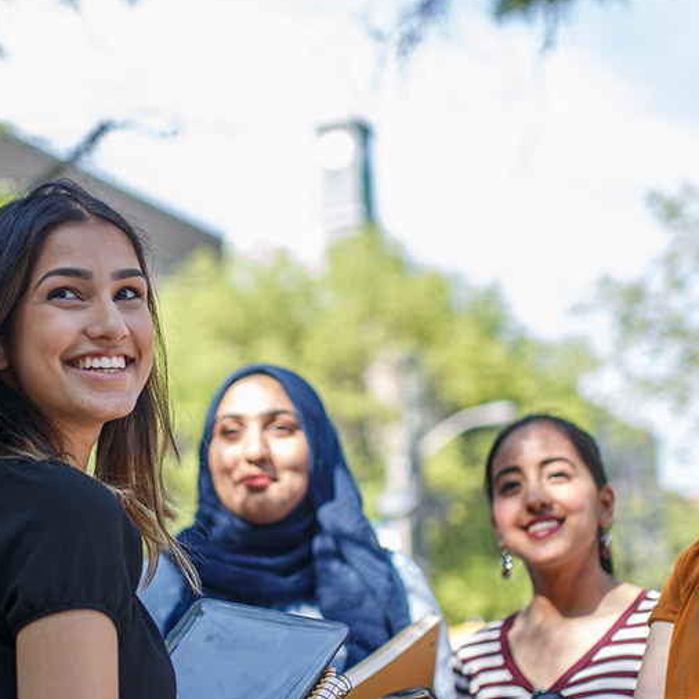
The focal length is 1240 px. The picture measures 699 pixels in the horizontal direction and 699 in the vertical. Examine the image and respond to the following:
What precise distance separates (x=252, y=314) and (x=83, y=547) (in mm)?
29138

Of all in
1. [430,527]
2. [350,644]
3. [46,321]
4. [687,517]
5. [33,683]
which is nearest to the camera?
[33,683]

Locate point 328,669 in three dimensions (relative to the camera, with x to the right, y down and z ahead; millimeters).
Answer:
(-35, 522, 2009)

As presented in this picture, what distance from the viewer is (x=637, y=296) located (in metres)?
15.5

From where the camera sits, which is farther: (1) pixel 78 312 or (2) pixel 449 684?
(2) pixel 449 684

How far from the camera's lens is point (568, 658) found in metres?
3.02

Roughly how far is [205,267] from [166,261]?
6.66 m

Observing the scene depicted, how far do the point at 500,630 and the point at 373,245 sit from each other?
27.8 m

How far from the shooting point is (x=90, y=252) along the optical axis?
186cm

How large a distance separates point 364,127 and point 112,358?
145 ft

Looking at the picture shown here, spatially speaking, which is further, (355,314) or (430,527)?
(355,314)

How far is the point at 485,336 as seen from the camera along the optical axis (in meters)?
30.3

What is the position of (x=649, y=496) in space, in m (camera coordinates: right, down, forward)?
(3.15, 1.55, 13.10)

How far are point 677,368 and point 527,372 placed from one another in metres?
15.0

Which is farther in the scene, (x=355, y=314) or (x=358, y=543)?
(x=355, y=314)

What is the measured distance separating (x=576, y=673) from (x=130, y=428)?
139 centimetres

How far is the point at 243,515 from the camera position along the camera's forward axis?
3.35m

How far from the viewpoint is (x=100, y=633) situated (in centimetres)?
151

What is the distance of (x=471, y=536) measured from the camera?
24.9 metres

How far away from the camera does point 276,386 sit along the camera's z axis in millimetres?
3482

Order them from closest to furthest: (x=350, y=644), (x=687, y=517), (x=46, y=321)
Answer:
(x=46, y=321) < (x=350, y=644) < (x=687, y=517)

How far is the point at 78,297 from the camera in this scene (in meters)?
1.84

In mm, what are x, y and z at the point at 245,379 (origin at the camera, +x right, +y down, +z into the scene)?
(-299, 85, 3542)
